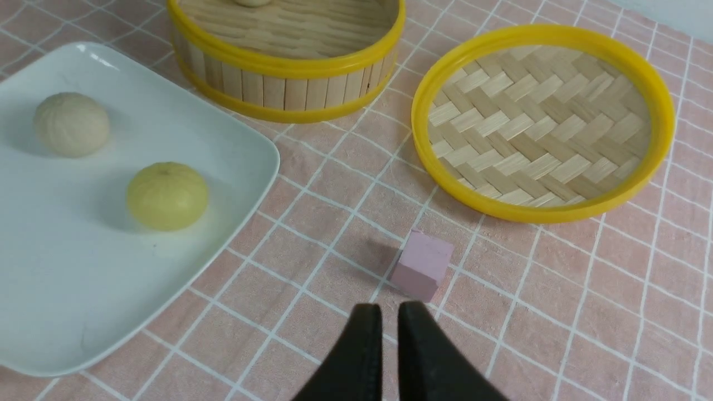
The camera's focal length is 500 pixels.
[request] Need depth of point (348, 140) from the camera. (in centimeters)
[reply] 47.0
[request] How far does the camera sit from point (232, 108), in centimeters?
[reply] 46.7
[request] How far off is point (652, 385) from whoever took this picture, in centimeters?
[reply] 37.8
